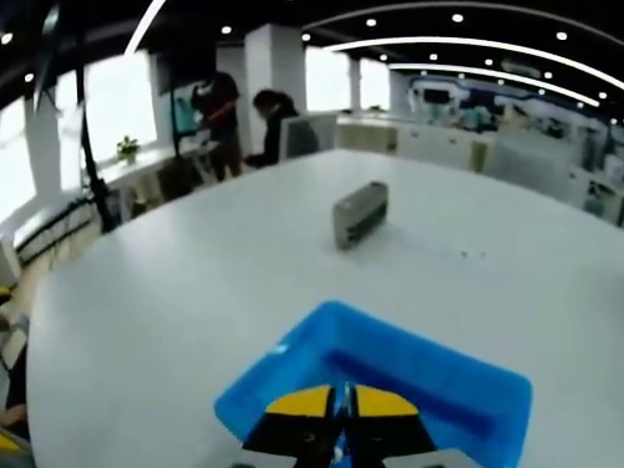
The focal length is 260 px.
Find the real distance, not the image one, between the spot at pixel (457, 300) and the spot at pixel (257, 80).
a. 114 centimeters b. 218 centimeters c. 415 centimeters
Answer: c
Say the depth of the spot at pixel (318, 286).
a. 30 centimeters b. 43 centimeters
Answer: a
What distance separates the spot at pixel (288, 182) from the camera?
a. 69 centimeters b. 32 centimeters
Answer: a
